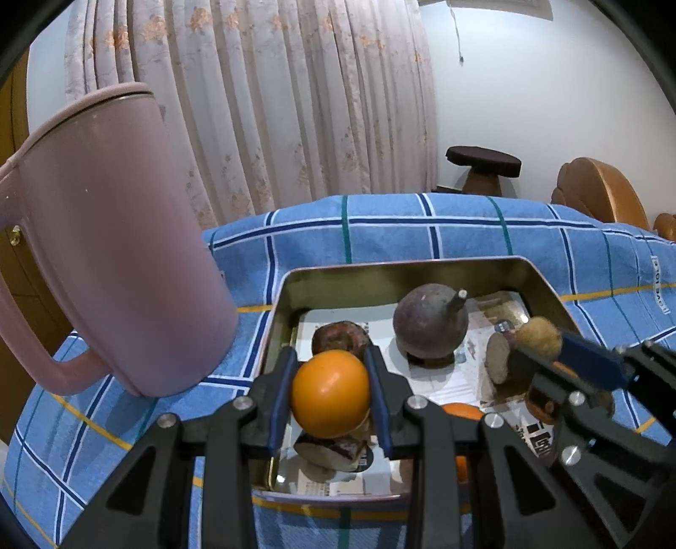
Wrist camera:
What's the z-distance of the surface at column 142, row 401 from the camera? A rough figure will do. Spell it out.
one hundred fifty-nine millimetres
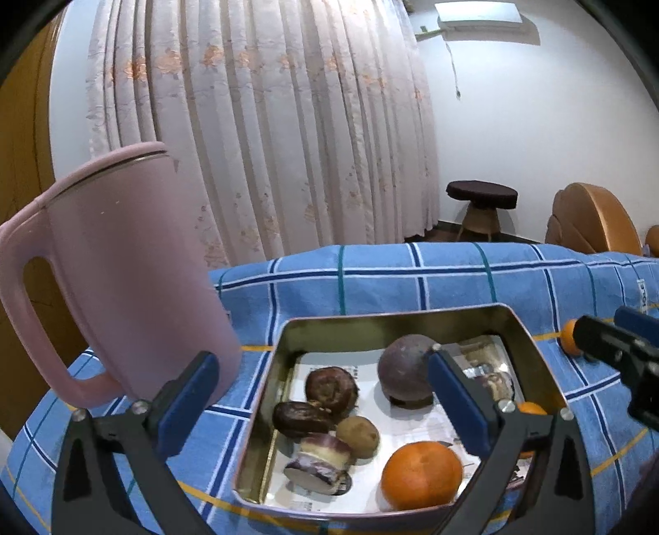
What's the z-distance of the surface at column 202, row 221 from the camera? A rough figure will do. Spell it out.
seven hundred forty-three millimetres
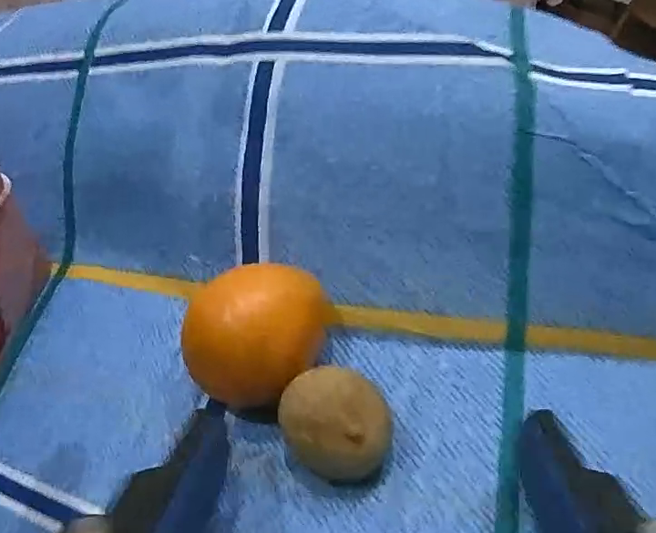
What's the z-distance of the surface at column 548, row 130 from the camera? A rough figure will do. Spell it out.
one hundred thirty-six millimetres
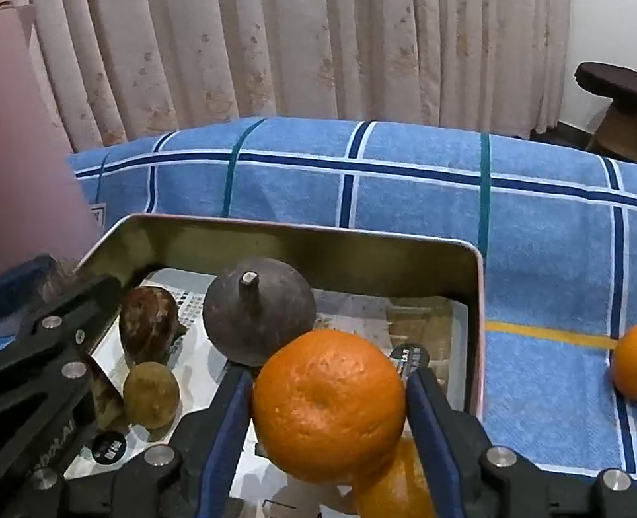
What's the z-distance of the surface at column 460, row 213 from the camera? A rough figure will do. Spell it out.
two hundred seven millimetres
